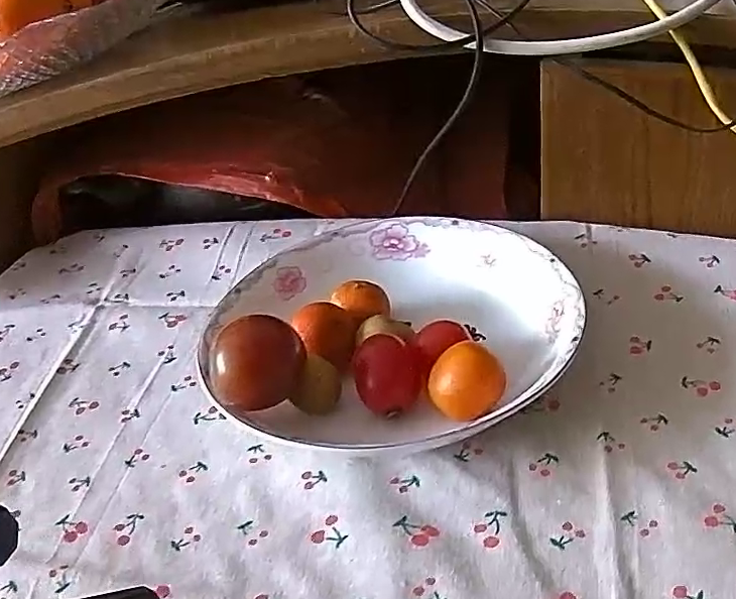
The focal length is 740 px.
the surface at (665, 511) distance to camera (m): 0.270
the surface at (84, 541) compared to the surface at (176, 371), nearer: surface at (84, 541)
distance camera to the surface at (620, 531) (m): 0.266
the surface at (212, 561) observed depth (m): 0.290
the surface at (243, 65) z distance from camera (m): 0.412
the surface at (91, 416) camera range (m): 0.378
